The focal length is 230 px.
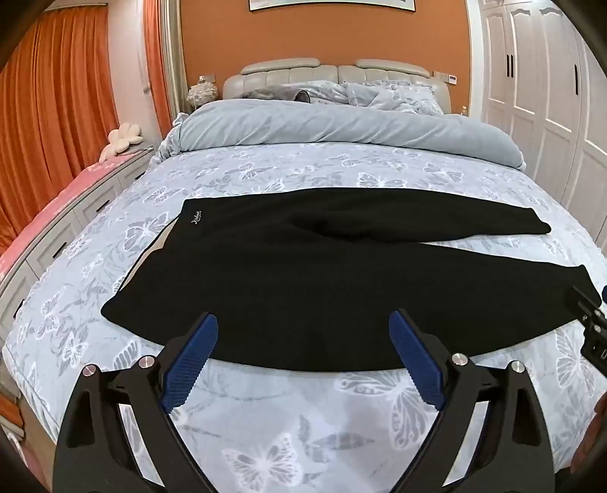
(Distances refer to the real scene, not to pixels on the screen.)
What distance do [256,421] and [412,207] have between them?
431 mm

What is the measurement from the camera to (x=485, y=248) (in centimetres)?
33.5

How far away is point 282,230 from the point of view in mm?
348

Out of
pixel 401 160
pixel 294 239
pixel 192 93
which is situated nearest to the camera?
pixel 294 239

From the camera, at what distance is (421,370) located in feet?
0.239

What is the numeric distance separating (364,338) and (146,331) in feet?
0.890

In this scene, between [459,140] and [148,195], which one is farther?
[459,140]

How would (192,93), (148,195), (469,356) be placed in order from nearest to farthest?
(469,356)
(148,195)
(192,93)

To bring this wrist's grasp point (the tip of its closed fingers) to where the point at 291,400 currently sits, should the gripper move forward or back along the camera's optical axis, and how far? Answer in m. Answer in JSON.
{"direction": "forward", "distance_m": 0.061}

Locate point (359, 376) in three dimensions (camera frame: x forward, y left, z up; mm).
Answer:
(206, -58, -132)

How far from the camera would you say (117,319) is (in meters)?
0.250

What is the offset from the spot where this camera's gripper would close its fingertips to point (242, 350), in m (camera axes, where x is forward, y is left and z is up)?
(0.099, 0.064, -0.078)

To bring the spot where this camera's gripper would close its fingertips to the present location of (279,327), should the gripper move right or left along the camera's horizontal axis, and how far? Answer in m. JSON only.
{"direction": "left", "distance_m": 0.024}

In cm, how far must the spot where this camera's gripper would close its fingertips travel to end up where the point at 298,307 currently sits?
14.1

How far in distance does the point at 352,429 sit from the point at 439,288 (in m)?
0.206

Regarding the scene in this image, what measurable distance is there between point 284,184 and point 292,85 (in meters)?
1.043

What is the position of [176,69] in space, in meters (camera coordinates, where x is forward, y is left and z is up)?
(1.508, 1.196, 1.692)

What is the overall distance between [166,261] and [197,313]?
136 mm

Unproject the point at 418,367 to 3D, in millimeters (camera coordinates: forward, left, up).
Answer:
(76, -46, -48)

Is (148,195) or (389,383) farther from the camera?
(148,195)

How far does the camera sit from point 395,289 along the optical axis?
27.5 cm

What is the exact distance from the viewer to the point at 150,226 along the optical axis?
45.8 centimetres

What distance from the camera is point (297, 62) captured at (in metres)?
1.449

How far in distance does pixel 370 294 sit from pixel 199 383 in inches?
8.83

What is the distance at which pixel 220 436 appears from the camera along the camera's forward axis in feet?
0.516

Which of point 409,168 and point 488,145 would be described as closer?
point 409,168

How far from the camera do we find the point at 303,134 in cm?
88.4
